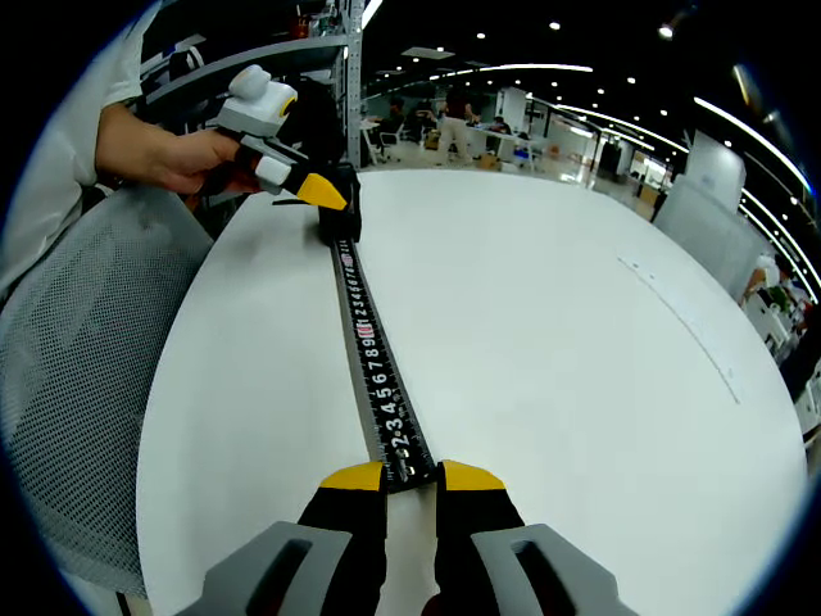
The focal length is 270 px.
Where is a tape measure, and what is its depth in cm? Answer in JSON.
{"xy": [386, 410], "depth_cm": 14.4}
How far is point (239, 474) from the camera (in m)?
0.11
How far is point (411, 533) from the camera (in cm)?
9.9
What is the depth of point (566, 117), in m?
3.77
